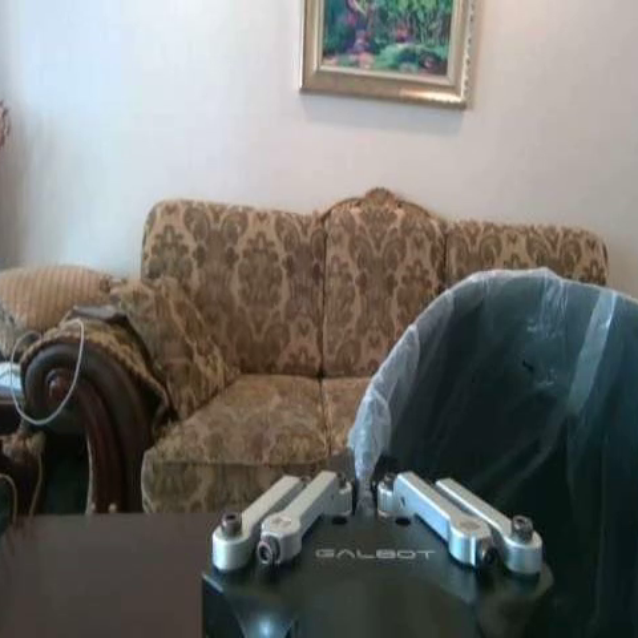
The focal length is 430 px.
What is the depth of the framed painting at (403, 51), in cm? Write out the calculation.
Actual span: about 79.0 cm
Opposite edges: (303, 48), (469, 54)
Span in pixels = sqrt((469 - 303)^2 + (54 - 48)^2) = 166 px
Depth = focal length * actual span / span in pixels = 430 * 79.0 / 166 = 204.6 cm
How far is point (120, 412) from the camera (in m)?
1.210
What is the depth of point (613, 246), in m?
2.275
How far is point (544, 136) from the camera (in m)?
2.173
